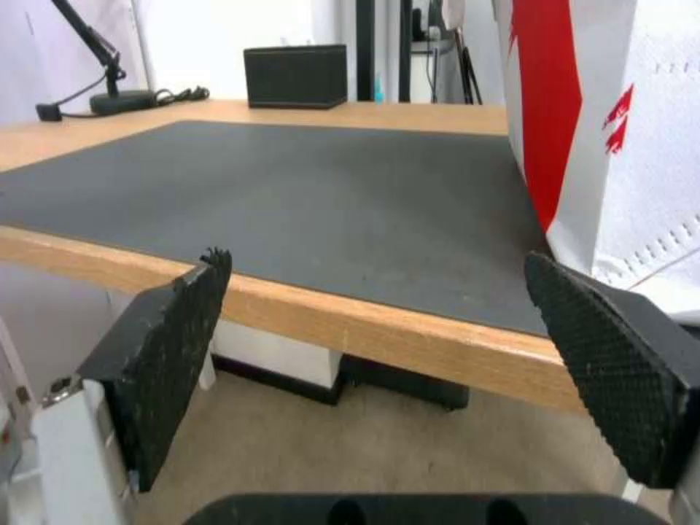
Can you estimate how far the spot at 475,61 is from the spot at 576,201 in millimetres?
The spot at 576,201 and the spot at 475,61 are 2997 millimetres apart.
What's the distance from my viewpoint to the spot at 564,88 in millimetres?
In camera coordinates, the spot at 564,88 has a depth of 207 millimetres.
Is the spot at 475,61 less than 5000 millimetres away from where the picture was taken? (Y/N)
Y
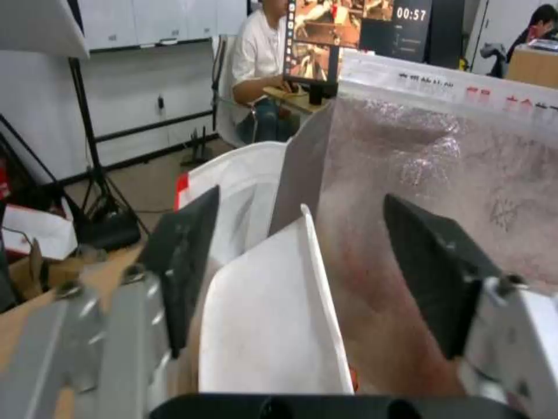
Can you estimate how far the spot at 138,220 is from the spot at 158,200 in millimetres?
The spot at 158,200 and the spot at 138,220 are 515 millimetres apart.
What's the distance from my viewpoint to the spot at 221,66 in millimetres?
In camera coordinates, the spot at 221,66 has a depth of 1995 millimetres.
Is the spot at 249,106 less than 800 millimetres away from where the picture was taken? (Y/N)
N
